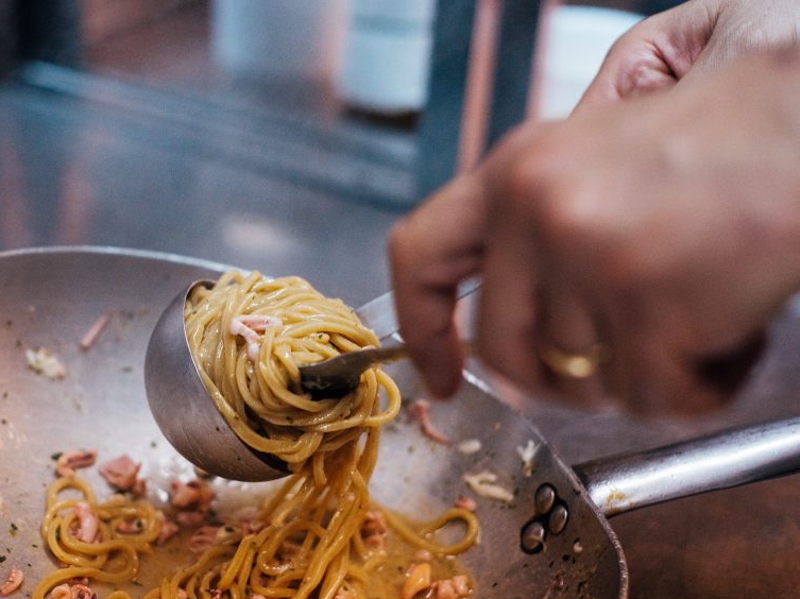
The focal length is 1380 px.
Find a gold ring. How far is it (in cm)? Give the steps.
Location: (574, 360)
Edge pixels: (540, 359), (607, 360)
Size in the image = √((607 - 540)² + (360 - 359)²) = 67 px
True size ≈ 1.9 cm
Distance from the camera = focal length · true size / size in the image = 1380 · 1.9 / 67 = 39.1 cm
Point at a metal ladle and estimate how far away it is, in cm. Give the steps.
Location: (205, 416)
Edge pixels: (154, 416), (473, 289)
Size in the image = √((473 - 154)² + (416 - 289)²) = 343 px
True size ≈ 13.1 cm
Distance from the camera = focal length · true size / size in the image = 1380 · 13.1 / 343 = 52.7 cm
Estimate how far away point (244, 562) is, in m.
0.542
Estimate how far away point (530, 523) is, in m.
0.540
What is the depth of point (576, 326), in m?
0.389
